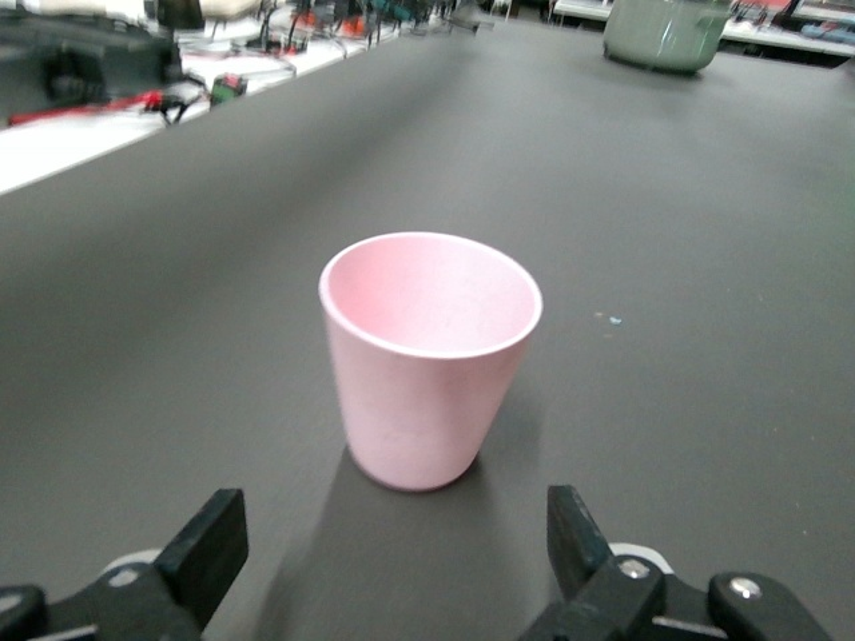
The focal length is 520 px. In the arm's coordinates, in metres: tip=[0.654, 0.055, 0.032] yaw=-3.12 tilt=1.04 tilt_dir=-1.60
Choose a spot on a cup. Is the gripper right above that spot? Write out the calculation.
Cup: at (432, 314)
Going straight down, the gripper lands at: (395, 569)
Gap right in the image ≈ 0.009 m
Gap up in the image ≈ 0.084 m
Image right, in the arm's axes = (cos(yaw), sin(yaw)) = (cos(-3.12), sin(-3.12)) = (-1.000, -0.022)
Image up, in the arm's axes = (-sin(yaw), cos(yaw)) = (0.022, -1.000)
Move = gap right · image right + gap up · image up = 0.009 · (-1.000, -0.022) + 0.084 · (0.022, -1.000) = (-0.007, -0.084) m
New position = tip + move = (0.654, 0.055) + (-0.007, -0.084) = (0.647, -0.029) m
Length of the move = √((-0.007)² + (-0.084)²) = 0.084 m
Lined up (within 0.02 m)? 0.084 ≥ 0.02, so no
